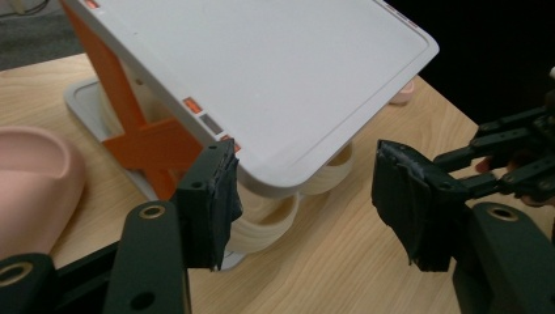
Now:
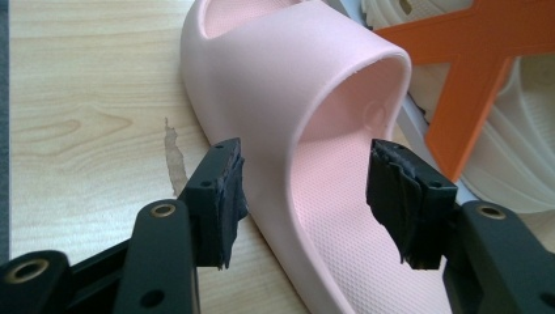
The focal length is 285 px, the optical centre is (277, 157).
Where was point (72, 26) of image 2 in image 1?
out of view
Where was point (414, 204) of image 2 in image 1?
on the gripper
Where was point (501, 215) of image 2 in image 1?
on the gripper
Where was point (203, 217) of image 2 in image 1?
on the gripper
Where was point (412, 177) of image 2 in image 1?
on the gripper
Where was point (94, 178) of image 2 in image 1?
out of view
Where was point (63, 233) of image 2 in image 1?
out of view
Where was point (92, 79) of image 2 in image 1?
out of view
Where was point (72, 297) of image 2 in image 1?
on the gripper
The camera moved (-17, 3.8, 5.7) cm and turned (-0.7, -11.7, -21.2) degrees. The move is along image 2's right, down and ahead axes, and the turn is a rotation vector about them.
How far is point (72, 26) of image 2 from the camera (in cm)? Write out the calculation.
Match in image 1: out of view, so can't triangulate
Depth ≈ 17.6 cm
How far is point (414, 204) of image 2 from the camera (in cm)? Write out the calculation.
Match in image 1: it moves with the camera, so can't triangulate
Depth ≈ 7.6 cm
